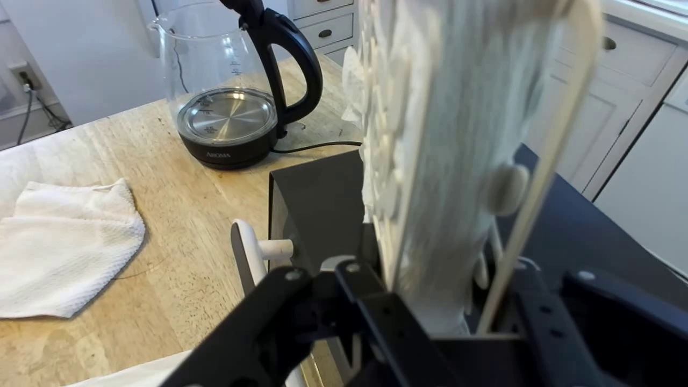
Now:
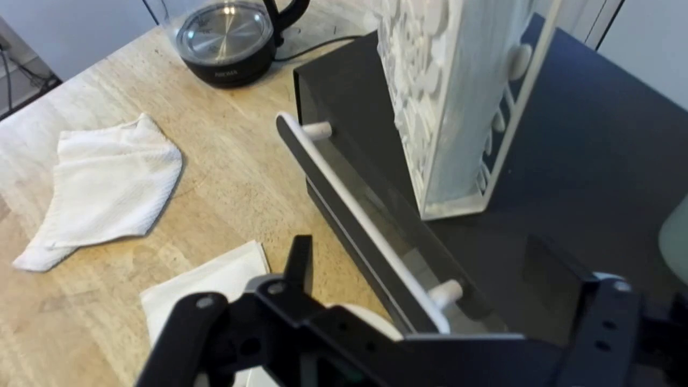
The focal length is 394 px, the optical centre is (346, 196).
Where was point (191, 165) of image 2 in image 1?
[152, 244]
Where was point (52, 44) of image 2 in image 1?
[77, 94]
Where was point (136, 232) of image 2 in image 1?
[61, 313]
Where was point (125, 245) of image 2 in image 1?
[43, 327]
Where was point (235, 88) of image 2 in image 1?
[224, 171]
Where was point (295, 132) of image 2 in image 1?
[246, 247]
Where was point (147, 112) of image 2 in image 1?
[127, 178]
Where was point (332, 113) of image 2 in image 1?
[298, 231]
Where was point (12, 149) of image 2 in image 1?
out of view
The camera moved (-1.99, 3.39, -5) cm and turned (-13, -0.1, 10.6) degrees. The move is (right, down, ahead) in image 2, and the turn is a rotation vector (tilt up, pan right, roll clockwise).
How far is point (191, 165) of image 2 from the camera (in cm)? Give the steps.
Same point in image 1: (152, 244)
Lens distortion: small
Without the rotation = (152, 244) rotated by (13, 0.1, -10.6) degrees = (159, 189)
Disparity in x = 159 - 191 = -32 px
Pixels from centre = 159 - 346 = -187 px
Depth = (focal length × move right - pixels from centre × move ahead) / disparity = (394 × (-1.99) - (-187) × (-5)) / (-32) = (-784.06 - 935) / (-32) = -1719.06 / (-32) = 53.7 cm
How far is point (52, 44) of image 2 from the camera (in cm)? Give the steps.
Same point in image 1: (77, 94)
Lens distortion: small
Without the rotation = (77, 94) rotated by (13, 0.1, -10.6) degrees = (34, 49)
Disparity in x = 34 - 52 = -18 px
Pixels from centre = 34 - 346 = -312 px
Depth = (focal length × move right - pixels from centre × move ahead) / disparity = (394 × (-1.99) - (-312) × (-5)) / (-18) = (-784.06 - 1560) / (-18) = -2344.06 / (-18) = 130.2 cm
